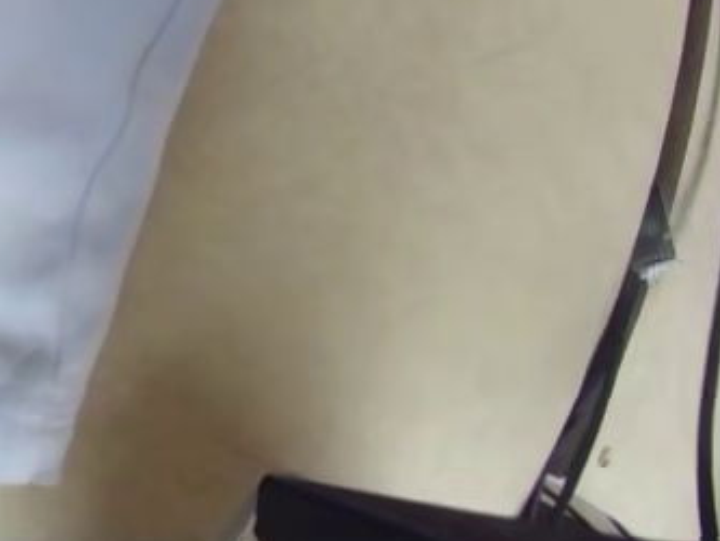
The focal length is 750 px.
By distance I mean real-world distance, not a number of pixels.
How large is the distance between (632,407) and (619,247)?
6.5 centimetres

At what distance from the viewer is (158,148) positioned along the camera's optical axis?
15.3 centimetres

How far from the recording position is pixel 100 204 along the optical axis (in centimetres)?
14.7

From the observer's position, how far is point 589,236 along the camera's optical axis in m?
0.25

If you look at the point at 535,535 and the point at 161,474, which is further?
the point at 161,474

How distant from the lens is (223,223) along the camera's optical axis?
0.17 meters

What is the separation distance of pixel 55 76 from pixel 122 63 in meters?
0.01

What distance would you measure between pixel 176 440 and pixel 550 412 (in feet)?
0.44

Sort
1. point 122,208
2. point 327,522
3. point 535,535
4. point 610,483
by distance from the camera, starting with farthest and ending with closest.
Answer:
point 610,483, point 122,208, point 327,522, point 535,535

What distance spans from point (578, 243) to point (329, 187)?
4.05 inches

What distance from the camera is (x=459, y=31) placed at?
0.20m

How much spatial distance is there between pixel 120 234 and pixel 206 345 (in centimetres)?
3.3

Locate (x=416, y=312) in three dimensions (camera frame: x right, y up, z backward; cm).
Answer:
(1.5, -1.1, -20.2)

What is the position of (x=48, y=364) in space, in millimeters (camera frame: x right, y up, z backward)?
(-64, -20, -144)

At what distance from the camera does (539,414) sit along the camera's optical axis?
24.2cm

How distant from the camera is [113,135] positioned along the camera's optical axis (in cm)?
14.6

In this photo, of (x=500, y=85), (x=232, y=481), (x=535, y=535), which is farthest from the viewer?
(x=500, y=85)

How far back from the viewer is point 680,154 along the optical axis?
279 mm

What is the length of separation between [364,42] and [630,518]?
229 millimetres

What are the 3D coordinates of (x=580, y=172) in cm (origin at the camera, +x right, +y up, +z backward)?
(7.5, 3.1, -24.0)

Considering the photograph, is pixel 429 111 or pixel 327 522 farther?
pixel 429 111

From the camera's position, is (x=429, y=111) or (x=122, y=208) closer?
(x=122, y=208)

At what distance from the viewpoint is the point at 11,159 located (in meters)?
0.13
